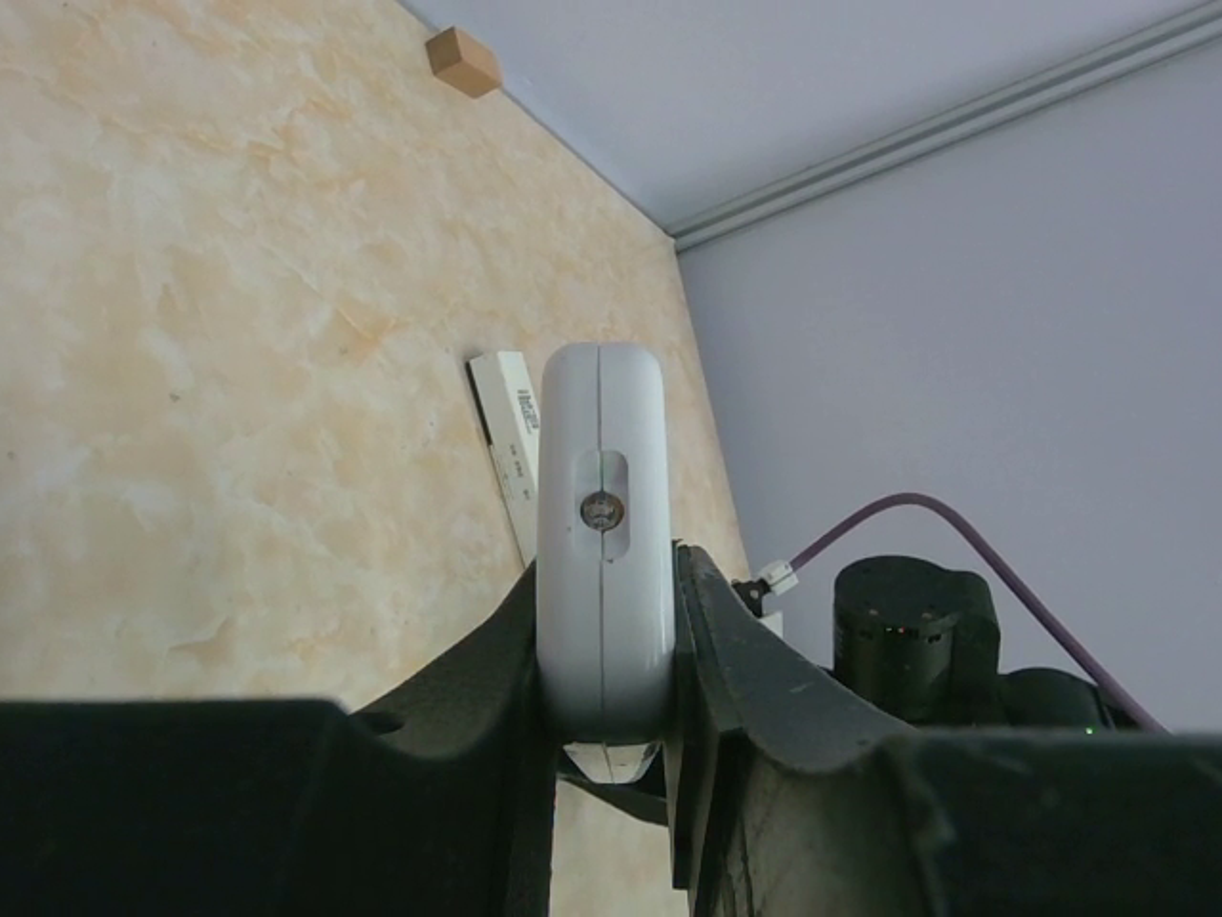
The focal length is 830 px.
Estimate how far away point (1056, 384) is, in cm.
80.8
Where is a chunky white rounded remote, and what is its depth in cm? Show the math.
Pixel: (602, 438)
Endpoints: (537, 562), (671, 562)
Span in the image = 671 - 537 = 134 px
Physical span ≈ 1.7 cm
Depth = focal length * physical span / span in the image = 830 * 1.7 / 134 = 10.5 cm
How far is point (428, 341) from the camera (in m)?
0.462
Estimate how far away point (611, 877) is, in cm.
48.1
